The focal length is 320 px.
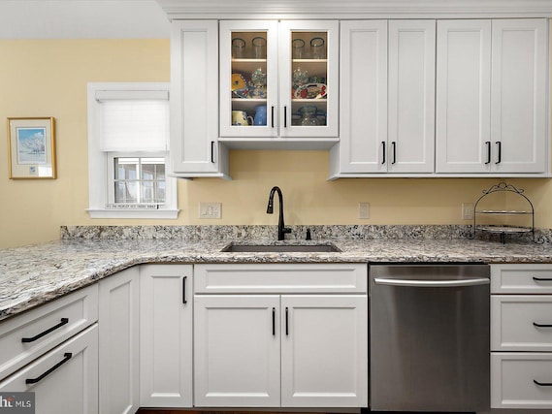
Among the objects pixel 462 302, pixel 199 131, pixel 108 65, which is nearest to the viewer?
pixel 462 302

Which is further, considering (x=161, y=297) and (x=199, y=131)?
(x=199, y=131)

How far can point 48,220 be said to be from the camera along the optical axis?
2430mm

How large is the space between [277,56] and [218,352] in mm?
1754

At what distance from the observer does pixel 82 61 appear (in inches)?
94.3

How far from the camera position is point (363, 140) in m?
1.99

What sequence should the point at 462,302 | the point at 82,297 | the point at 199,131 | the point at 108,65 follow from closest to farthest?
the point at 82,297 < the point at 462,302 < the point at 199,131 < the point at 108,65

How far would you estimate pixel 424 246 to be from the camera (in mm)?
1934

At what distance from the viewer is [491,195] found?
2333mm

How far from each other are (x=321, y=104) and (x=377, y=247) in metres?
0.96

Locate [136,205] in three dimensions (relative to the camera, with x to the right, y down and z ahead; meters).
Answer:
(-1.08, -0.02, 2.46)

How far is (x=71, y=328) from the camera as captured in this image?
1.17 metres

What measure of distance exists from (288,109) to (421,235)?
1315 millimetres

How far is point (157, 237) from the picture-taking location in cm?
234

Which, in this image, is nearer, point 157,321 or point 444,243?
point 157,321

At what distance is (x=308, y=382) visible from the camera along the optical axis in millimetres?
1670

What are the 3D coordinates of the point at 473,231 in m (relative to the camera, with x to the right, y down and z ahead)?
(1.42, 0.17, 2.27)

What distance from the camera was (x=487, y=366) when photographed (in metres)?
1.63

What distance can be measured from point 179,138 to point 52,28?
4.37 ft

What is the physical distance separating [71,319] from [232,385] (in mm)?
893

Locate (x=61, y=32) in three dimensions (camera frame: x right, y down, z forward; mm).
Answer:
(-1560, -1272, 2325)

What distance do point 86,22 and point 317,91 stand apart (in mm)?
1681

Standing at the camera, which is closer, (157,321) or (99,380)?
(99,380)
